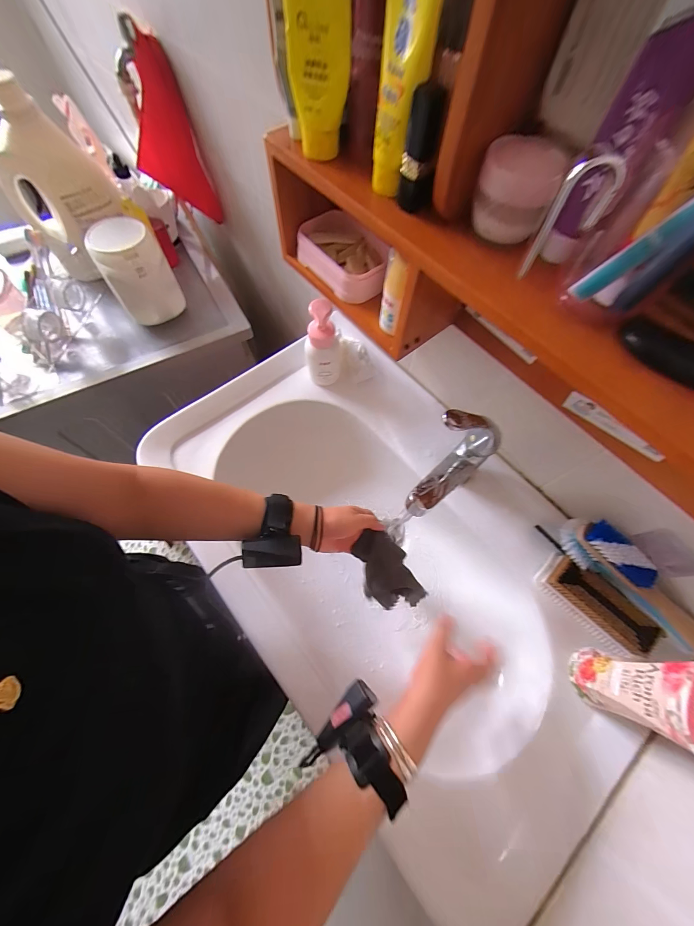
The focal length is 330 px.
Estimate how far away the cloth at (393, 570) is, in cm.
49.9
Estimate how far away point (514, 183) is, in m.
0.240
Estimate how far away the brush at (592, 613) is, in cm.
46.6
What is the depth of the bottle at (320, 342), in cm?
56.6
